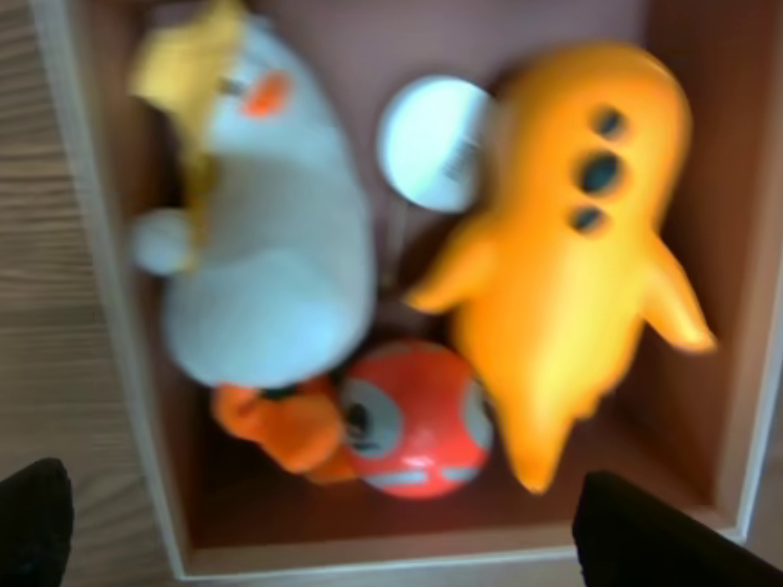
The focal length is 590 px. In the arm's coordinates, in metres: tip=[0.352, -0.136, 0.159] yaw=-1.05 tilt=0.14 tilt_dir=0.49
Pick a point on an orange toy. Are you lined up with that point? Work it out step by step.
Orange toy: at (556, 271)
Where the gripper would land: (323, 290)
Offset right in the picture ~ 0.075 m
Offset up in the picture ~ 0.006 m
Picture right, in the arm's axes = (cos(yaw), sin(yaw)) = (cos(-1.05), sin(-1.05)) = (0.498, -0.867)
Picture up, in the arm's axes = (-sin(yaw), cos(yaw)) = (0.867, 0.498)
Move = offset right * picture right + offset up * picture up = 0.075 * (0.498, -0.867) + 0.006 * (0.867, 0.498) = (0.043, -0.062) m
New position = tip + move = (0.352, -0.136) + (0.043, -0.062) = (0.395, -0.198) m
Distance to move = sqrt(0.043**2 + (-0.062)**2) = 0.075 m
Lined up (within 0.02 m)? 0.075 >= 0.02, so no
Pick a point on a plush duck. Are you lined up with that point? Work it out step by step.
Plush duck: at (262, 251)
Where the gripper would land: (323, 290)
Offset right in the picture ~ -0.019 m
Offset up in the picture ~ 0.012 m
Picture right, in the arm's axes = (cos(yaw), sin(yaw)) = (cos(-1.05), sin(-1.05)) = (0.498, -0.867)
Picture up, in the arm's axes = (-sin(yaw), cos(yaw)) = (0.867, 0.498)
Move = offset right * picture right + offset up * picture up = -0.019 * (0.498, -0.867) + 0.012 * (0.867, 0.498) = (0.001, 0.022) m
New position = tip + move = (0.352, -0.136) + (0.001, 0.022) = (0.353, -0.114) m
Distance to move = sqrt(0.001**2 + 0.022**2) = 0.022 m
Lined up (within 0.02 m)? 0.022 >= 0.02, so no
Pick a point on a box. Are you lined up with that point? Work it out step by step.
Box: at (387, 17)
Where the gripper would land: (323, 290)
Offset right in the picture ~ 0.024 m
Offset up in the picture ~ 0.088 m
Picture right, in the arm's axes = (cos(yaw), sin(yaw)) = (cos(-1.05), sin(-1.05)) = (0.498, -0.867)
Picture up, in the arm's axes = (-sin(yaw), cos(yaw)) = (0.867, 0.498)
Move = offset right * picture right + offset up * picture up = 0.024 * (0.498, -0.867) + 0.088 * (0.867, 0.498) = (0.088, 0.023) m
New position = tip + move = (0.352, -0.136) + (0.088, 0.023) = (0.440, -0.113) m
Distance to move = sqrt(0.088**2 + 0.023**2) = 0.091 m
Lined up (within 0.02 m)? 0.091 >= 0.02, so no
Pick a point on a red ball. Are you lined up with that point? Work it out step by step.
Red ball: at (411, 391)
Where the gripper would land: (323, 290)
Offset right in the picture ~ 0.031 m
Offset up in the picture ~ -0.037 m
Picture right, in the arm's axes = (cos(yaw), sin(yaw)) = (cos(-1.05), sin(-1.05)) = (0.498, -0.867)
Picture up, in the arm's axes = (-sin(yaw), cos(yaw)) = (0.867, 0.498)
Move = offset right * picture right + offset up * picture up = 0.031 * (0.498, -0.867) + (-0.037) * (0.867, 0.498) = (-0.017, -0.045) m
New position = tip + move = (0.352, -0.136) + (-0.017, -0.045) = (0.335, -0.181) m
Distance to move = sqrt((-0.017)**2 + (-0.045)**2) = 0.048 m
Lined up (within 0.02 m)? 0.048 >= 0.02, so no
